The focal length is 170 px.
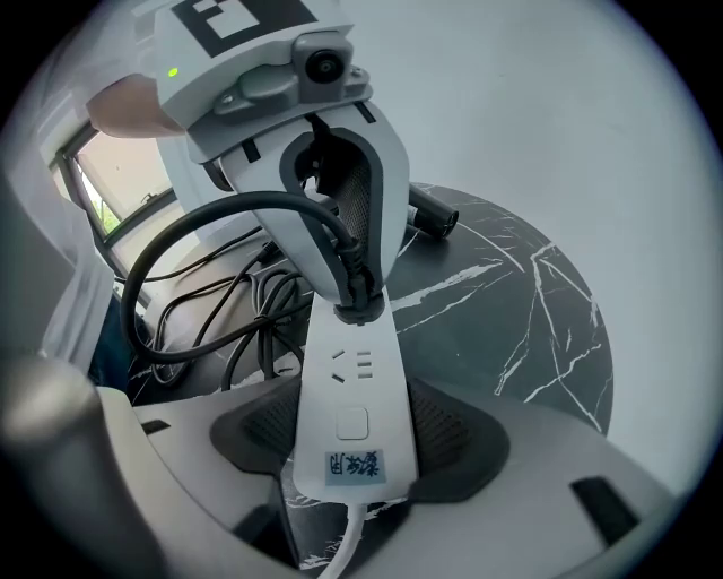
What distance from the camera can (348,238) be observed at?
0.259ft

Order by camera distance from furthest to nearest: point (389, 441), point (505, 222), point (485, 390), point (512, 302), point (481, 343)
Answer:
point (505, 222)
point (512, 302)
point (481, 343)
point (485, 390)
point (389, 441)

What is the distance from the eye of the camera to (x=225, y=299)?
167mm

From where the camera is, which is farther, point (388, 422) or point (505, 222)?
point (505, 222)

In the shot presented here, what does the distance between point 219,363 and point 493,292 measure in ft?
0.871

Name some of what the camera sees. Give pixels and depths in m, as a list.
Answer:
- strip [351, 383]: 0.083 m

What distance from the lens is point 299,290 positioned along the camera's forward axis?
168mm

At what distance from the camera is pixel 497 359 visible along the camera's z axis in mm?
104

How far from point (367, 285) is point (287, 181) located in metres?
0.066

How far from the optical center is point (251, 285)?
0.184 metres

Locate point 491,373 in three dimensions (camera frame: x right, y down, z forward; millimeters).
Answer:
(93, 58, 97)

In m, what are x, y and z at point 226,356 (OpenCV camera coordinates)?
(-0.116, 0.056, 0.120)

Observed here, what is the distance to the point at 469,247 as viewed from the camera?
0.677ft

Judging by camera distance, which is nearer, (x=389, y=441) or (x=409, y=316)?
(x=389, y=441)

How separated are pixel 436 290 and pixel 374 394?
11.5cm

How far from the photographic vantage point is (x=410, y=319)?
136 mm

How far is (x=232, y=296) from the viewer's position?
6.87 inches

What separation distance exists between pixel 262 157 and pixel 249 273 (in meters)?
0.181
